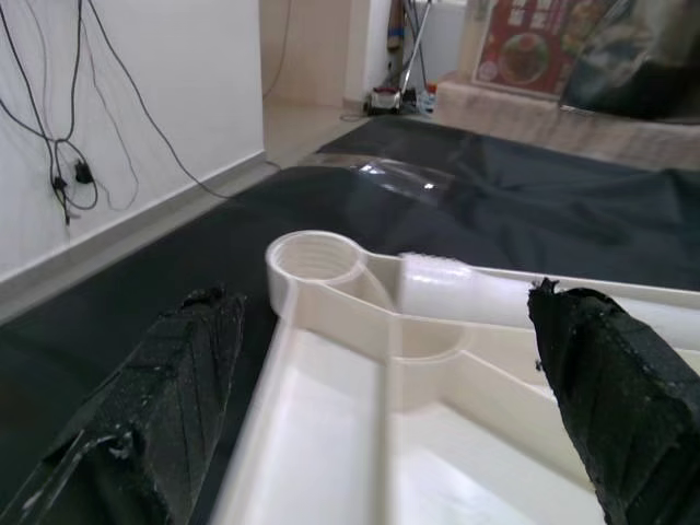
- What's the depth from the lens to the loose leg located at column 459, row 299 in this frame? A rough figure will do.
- Looks like 0.20 m.
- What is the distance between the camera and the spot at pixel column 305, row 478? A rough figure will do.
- It's about 0.16 m away.
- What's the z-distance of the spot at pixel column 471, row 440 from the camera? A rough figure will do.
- Looks like 0.17 m.
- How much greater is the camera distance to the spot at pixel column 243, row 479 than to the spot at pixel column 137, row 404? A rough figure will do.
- Estimated 0.09 m.
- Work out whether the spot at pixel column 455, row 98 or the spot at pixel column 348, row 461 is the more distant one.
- Probably the spot at pixel column 455, row 98.
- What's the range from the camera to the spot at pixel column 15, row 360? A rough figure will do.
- The spot at pixel column 15, row 360 sits about 0.19 m away.
